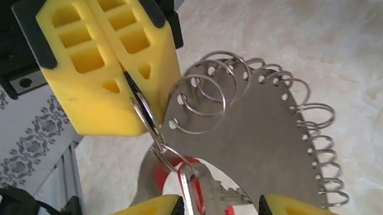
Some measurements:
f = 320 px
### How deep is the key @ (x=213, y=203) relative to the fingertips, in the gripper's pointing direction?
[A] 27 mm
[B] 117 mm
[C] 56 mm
[A] 27 mm

